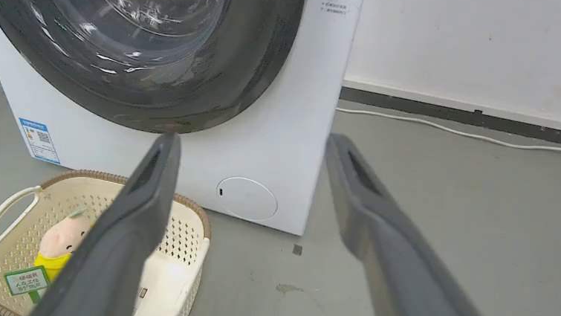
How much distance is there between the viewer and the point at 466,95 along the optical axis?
3.324 feet

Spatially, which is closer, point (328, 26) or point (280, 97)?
point (328, 26)

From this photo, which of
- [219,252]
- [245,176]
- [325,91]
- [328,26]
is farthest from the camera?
[219,252]

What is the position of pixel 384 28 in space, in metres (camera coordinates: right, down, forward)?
(0.268, -0.334, 0.942)

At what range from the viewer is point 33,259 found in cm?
54.2

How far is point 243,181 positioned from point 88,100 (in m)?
0.28

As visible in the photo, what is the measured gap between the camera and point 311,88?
48.0 cm

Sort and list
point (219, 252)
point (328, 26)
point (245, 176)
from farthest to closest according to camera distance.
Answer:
point (219, 252)
point (245, 176)
point (328, 26)

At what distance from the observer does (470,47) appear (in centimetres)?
92.8

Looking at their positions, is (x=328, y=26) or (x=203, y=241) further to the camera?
(x=203, y=241)

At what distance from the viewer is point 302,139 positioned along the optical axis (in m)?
0.54

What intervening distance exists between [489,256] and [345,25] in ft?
1.88

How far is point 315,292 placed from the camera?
65.1cm

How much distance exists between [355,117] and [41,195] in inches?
31.20

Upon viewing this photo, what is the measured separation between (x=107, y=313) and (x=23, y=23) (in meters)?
0.59

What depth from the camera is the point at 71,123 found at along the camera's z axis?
638 millimetres

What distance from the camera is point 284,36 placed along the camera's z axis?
392 mm

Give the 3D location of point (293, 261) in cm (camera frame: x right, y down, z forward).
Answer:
(2.3, 18.6, 69.1)

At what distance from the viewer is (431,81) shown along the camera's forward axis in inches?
39.71

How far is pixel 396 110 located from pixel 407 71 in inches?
4.87

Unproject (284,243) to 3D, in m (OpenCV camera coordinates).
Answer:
(0.006, 0.160, 0.714)

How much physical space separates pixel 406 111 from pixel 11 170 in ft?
3.35

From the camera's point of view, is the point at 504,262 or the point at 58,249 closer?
the point at 58,249
